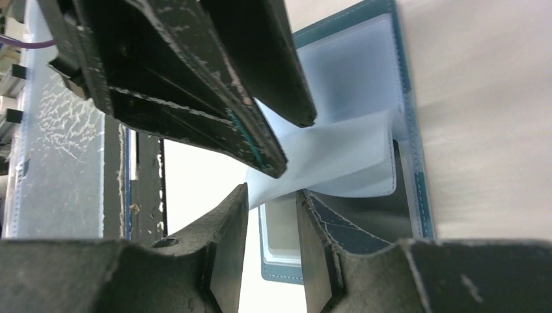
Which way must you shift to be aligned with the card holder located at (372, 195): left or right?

right

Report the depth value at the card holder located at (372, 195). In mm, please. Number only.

145

